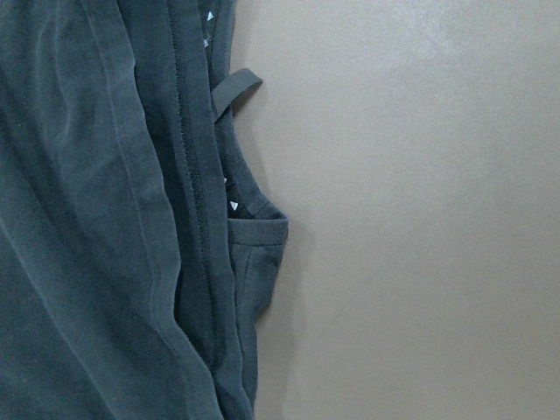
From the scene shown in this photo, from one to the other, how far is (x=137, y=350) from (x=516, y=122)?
255mm

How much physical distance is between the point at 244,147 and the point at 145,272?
9.8 cm

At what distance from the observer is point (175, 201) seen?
0.253 metres

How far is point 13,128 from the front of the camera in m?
0.285

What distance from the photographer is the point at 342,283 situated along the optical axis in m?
0.236

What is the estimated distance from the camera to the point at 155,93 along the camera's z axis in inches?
10.52

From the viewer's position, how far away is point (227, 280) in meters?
0.234

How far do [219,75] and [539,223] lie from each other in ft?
0.691

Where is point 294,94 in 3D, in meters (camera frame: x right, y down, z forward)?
(0.009, -0.073, 0.259)

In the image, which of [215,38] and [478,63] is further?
[215,38]

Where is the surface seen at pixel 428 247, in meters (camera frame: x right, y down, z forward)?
(0.084, 0.022, 0.230)

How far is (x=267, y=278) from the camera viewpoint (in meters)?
0.232

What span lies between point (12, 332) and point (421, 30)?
0.315 m

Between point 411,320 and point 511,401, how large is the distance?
63 mm

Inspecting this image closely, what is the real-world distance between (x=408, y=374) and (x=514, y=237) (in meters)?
0.096

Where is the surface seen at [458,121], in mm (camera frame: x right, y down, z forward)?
(105, -52, 238)

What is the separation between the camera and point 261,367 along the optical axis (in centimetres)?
23.6

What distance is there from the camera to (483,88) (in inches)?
9.38

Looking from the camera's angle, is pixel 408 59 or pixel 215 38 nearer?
pixel 408 59

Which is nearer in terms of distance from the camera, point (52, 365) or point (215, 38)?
point (52, 365)

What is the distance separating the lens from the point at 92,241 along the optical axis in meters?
0.255
